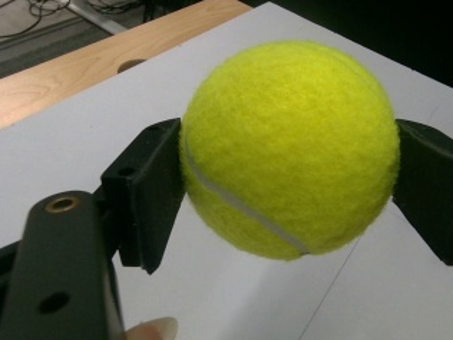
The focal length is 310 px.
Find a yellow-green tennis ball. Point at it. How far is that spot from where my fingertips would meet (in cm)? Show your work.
Where the fingertips would meet: at (280, 154), depth ≈ 10.8 cm
Yellow-green tennis ball: at (290, 142), depth ≈ 6.5 cm
Forward = object depth − fingertip depth = 6.5 − 10.8 = -4.3 cm
Right of the fingertips ≈ 0.0 cm
Down from the fingertips ≈ -0.1 cm
Total distance = √(forward² + right² + down²) = √((-4.3)² + 0.0² + (-0.1)²) = 4.3 cm
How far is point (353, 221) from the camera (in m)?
0.07
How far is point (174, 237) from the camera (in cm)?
23.0
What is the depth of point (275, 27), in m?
0.46
